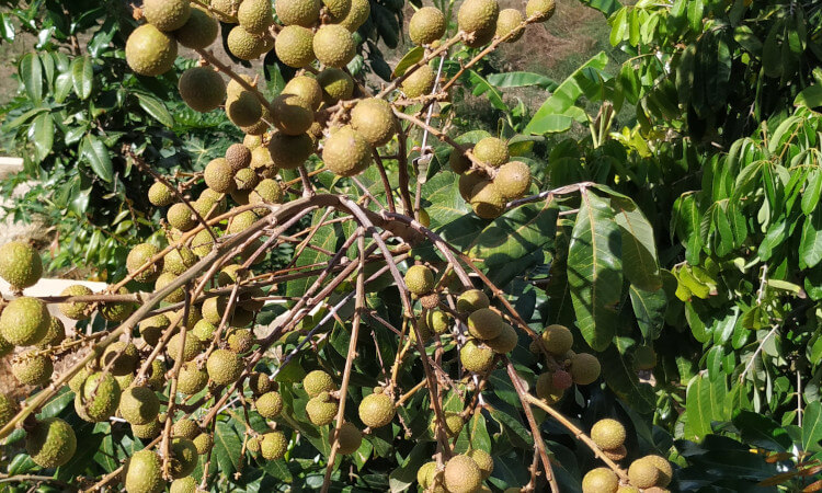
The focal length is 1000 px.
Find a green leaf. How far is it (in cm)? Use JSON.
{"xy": [595, 271], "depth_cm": 58.5}
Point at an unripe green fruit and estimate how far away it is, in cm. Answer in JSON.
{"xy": [150, 50], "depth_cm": 47.3}
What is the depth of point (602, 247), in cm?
58.7
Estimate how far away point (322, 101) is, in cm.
53.0
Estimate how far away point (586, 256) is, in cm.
59.0
